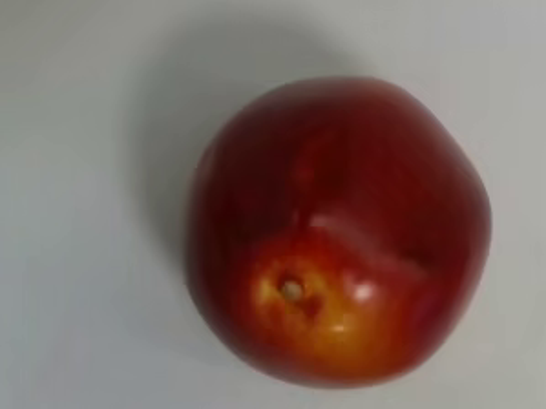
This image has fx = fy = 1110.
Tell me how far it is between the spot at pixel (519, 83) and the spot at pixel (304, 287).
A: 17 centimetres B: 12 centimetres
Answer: B: 12 centimetres
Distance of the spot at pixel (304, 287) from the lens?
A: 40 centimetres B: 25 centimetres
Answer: B: 25 centimetres
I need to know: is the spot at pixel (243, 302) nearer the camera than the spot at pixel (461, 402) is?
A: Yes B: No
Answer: A: Yes
